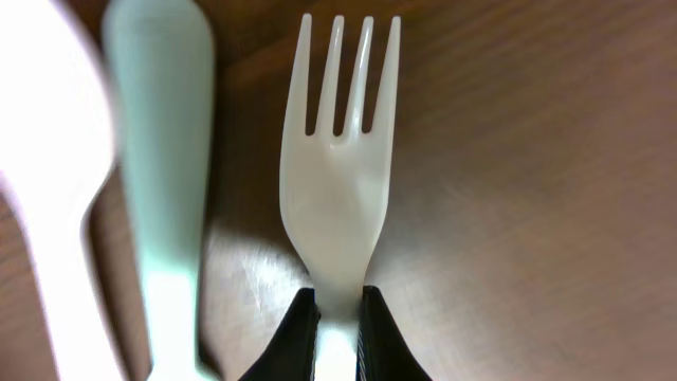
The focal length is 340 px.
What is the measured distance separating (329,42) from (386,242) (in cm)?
5.7

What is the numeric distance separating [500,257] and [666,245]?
53mm

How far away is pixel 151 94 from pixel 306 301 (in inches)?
2.43

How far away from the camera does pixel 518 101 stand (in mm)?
88

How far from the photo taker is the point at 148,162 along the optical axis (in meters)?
0.085

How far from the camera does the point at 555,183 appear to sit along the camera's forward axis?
9.7cm

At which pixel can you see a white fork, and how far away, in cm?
(339, 181), 9.0 cm

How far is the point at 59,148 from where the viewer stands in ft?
0.273

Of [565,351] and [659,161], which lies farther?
[565,351]

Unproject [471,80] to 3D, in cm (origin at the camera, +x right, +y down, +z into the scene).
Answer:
(3.4, -2.7, 8.6)

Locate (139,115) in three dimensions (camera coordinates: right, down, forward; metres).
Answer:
(-0.046, -0.017, 0.080)

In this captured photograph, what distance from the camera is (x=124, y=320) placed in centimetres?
10.7

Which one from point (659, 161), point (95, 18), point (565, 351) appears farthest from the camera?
point (565, 351)

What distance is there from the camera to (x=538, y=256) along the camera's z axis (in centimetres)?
10.6

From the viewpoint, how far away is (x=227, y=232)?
0.098 metres

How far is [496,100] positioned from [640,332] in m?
0.103

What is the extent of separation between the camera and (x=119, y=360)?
112 millimetres
